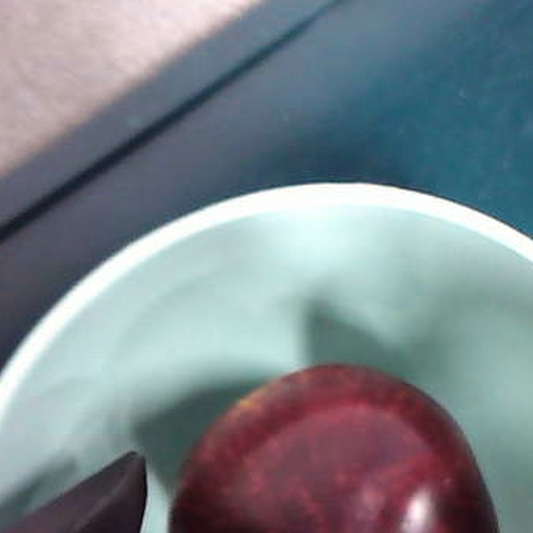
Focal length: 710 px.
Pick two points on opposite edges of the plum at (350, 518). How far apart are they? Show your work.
Real size ~ 5.4 cm
Endpoints: (171, 518), (494, 518)
Size in pixels = 494 - 171 = 323 px
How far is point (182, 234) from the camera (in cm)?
12.0
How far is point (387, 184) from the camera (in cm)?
18.1
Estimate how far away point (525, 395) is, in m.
0.147
